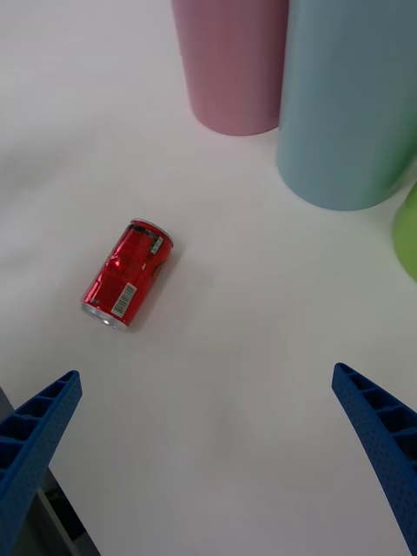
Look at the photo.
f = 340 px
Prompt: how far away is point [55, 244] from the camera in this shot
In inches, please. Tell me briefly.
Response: That's 16.0 in.

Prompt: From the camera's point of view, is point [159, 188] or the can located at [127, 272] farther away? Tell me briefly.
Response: That would be point [159, 188].

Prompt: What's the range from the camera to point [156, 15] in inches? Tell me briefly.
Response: Estimated at 22.8 in.

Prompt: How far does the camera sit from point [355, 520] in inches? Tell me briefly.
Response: 10.5 in, roughly.

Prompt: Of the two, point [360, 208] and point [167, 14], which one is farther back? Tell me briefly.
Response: Point [167, 14], I'd say.

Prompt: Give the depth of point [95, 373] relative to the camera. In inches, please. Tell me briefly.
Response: The camera is 13.3 in from point [95, 373].

